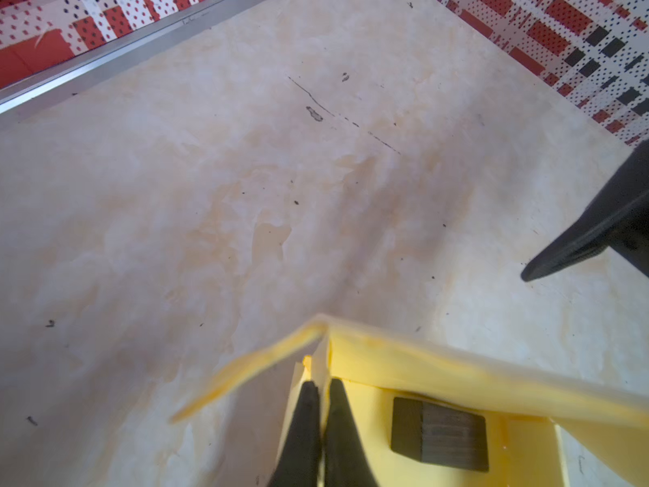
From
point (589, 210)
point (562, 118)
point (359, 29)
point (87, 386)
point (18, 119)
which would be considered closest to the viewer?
point (589, 210)

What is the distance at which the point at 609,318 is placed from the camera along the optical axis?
0.296m

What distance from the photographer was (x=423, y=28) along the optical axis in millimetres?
418

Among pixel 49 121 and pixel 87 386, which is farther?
pixel 49 121

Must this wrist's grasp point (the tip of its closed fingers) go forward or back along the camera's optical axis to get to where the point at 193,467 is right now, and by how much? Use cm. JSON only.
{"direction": "forward", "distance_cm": 6.4}

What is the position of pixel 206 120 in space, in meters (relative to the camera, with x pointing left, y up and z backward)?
(0.108, 0.105, -0.249)

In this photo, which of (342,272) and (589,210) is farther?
(342,272)

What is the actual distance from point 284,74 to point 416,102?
0.546 ft

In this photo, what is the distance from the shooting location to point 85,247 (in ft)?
0.606

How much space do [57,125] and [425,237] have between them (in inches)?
12.63

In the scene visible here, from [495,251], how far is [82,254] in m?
0.355

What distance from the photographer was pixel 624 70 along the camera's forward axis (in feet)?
1.480

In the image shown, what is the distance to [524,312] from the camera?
10.52 inches

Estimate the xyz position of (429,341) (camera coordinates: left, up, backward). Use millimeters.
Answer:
(-87, -75, -229)

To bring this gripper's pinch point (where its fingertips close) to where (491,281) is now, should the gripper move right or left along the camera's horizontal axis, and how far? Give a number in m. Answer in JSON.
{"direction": "right", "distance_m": 0.164}

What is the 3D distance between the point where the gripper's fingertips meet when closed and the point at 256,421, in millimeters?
107

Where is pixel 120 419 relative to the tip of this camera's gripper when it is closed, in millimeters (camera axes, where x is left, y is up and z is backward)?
(116, -45, -63)

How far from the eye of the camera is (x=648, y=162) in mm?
128

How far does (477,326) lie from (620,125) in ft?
1.787

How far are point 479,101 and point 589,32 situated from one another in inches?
10.13

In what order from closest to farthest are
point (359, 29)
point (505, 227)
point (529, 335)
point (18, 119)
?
1. point (18, 119)
2. point (529, 335)
3. point (505, 227)
4. point (359, 29)

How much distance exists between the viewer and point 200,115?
0.250 metres

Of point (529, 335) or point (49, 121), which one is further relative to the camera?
point (529, 335)

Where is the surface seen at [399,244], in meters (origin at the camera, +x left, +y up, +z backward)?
(-0.070, -0.001, -0.257)

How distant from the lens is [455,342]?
23.5 centimetres

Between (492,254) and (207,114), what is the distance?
0.308 m

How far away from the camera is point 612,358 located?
0.277 metres
